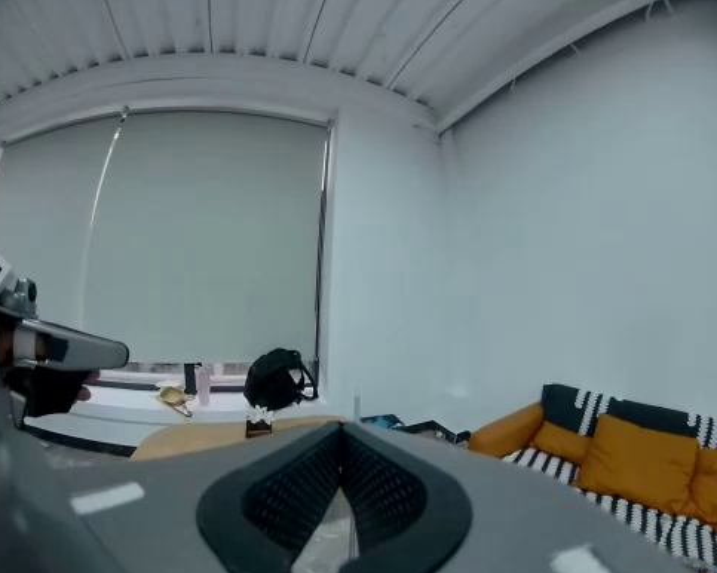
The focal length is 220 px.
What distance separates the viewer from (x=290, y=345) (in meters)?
1.504

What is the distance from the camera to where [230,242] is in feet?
4.520

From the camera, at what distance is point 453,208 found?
1.847 m

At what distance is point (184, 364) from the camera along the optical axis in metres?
1.194

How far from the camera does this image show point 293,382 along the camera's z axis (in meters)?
1.298

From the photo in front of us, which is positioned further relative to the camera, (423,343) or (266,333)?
(423,343)

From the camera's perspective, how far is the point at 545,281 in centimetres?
113.6

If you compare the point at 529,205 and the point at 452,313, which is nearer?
the point at 529,205

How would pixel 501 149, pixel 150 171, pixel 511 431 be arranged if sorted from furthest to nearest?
pixel 501 149, pixel 150 171, pixel 511 431

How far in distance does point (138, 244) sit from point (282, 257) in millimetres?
1015

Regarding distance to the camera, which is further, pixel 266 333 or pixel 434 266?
pixel 434 266

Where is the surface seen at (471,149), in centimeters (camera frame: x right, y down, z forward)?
(94.5, -116.1, 167.1)

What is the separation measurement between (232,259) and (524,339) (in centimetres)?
195.8

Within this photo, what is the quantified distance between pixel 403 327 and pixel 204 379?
4.530 ft

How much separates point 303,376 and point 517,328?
1476 mm

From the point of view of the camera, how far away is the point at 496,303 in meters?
1.430

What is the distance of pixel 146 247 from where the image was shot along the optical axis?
3.707ft

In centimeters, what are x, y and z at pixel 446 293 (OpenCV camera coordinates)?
(71.8, 4.6, 179.2)

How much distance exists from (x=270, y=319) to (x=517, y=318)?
1.635 meters

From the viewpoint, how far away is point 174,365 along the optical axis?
1.311 metres

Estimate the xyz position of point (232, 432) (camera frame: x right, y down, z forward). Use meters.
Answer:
(-0.553, 0.635, 0.769)

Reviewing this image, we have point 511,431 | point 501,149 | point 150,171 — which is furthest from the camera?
point 501,149

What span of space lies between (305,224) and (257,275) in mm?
503
